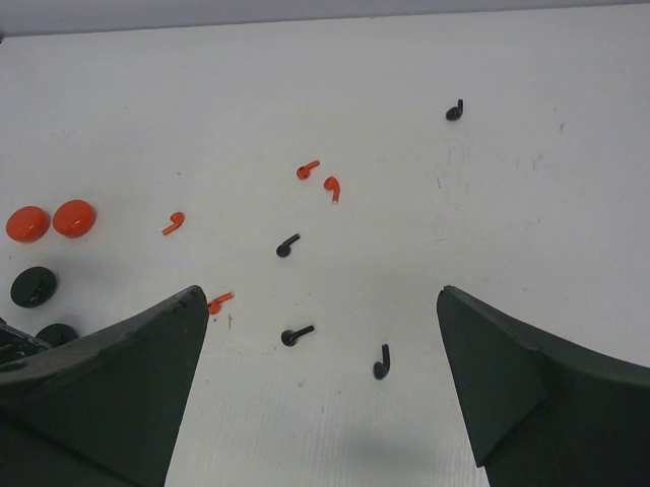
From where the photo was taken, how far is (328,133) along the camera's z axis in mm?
486

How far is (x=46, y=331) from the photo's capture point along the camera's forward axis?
419 mm

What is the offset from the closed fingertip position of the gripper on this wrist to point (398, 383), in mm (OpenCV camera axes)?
(65, 103, 198)

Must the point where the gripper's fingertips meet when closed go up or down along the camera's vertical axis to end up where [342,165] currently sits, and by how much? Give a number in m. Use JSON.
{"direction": "up", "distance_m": 0.112}

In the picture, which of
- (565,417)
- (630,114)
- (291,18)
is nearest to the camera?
(565,417)

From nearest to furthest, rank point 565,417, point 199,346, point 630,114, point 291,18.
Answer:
point 565,417 < point 199,346 < point 630,114 < point 291,18

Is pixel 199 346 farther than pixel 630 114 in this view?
No

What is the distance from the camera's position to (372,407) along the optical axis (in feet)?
1.123

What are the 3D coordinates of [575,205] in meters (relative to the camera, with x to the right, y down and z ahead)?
(0.247, -0.041, 0.389)

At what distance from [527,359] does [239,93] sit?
54.5 centimetres

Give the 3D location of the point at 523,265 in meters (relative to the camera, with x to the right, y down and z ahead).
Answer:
(0.186, 0.018, 0.372)

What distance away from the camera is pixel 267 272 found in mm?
418

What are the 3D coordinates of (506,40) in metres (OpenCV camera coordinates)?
(0.230, -0.264, 0.500)

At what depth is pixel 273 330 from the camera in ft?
1.276

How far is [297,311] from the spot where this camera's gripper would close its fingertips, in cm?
25.0

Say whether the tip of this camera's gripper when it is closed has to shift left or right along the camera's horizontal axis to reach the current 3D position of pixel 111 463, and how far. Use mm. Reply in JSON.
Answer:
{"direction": "left", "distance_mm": 44}

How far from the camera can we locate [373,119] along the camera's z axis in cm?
48.3

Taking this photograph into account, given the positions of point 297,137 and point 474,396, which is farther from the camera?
point 297,137

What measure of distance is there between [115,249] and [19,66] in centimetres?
47.6

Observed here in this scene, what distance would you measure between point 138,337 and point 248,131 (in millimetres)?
455

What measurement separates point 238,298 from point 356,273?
126 mm

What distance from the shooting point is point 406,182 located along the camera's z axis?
43.5 cm

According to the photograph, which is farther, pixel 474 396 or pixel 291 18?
pixel 291 18

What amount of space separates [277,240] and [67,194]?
31.4 cm

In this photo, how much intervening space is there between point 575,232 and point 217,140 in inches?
16.72

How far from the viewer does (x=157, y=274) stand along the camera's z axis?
44.2 centimetres

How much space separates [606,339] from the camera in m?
0.332
